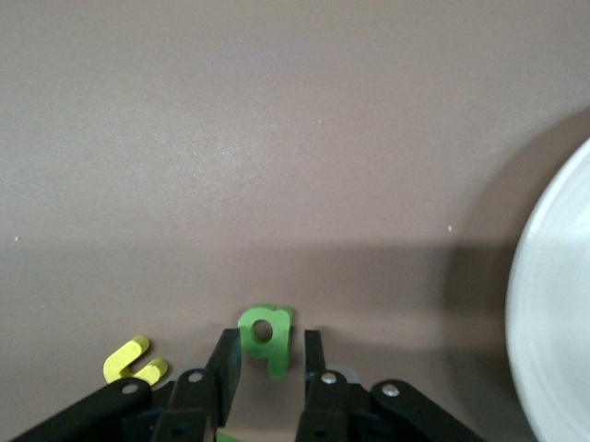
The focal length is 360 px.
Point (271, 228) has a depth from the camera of 6.6 in.
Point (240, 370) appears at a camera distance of 6.3 in.
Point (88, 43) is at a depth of 6.6 in.
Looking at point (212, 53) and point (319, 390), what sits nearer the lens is point (319, 390).
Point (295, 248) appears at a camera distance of 6.6 in.
